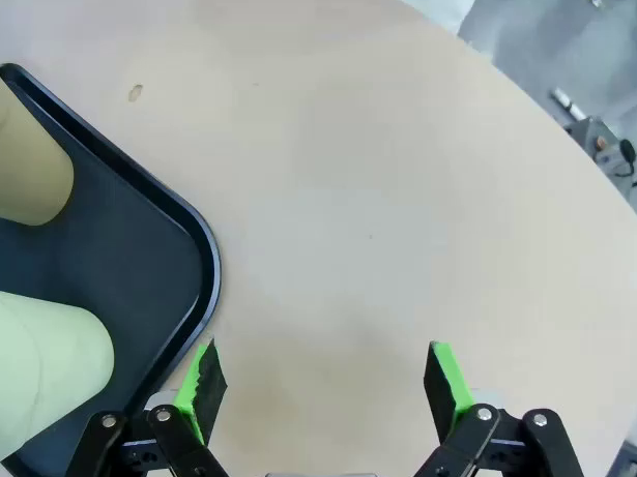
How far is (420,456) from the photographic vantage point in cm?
23.8

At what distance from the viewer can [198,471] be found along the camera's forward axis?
7.0 centimetres

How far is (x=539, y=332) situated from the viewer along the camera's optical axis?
0.879ft

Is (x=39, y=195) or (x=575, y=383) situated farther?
(x=575, y=383)

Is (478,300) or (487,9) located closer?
(478,300)

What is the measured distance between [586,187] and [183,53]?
1.285ft

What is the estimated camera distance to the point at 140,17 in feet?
0.902

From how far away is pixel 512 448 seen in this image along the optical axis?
0.263 ft

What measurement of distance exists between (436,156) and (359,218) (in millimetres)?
84

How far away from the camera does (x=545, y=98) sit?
4.583 feet

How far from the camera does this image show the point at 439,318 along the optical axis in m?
0.259

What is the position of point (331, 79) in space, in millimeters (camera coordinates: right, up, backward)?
(11, 128, -284)

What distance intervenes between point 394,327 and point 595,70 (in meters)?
2.172

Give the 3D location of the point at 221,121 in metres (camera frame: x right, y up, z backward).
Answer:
(-0.072, 0.087, -0.265)

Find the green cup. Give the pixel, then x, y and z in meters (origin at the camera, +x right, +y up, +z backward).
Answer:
[35,367], at (-0.119, -0.053, -0.119)

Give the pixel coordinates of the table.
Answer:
(377,198)

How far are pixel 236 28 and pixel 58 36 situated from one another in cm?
18.1

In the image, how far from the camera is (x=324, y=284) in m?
0.253

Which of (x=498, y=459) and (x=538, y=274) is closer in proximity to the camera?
(x=498, y=459)
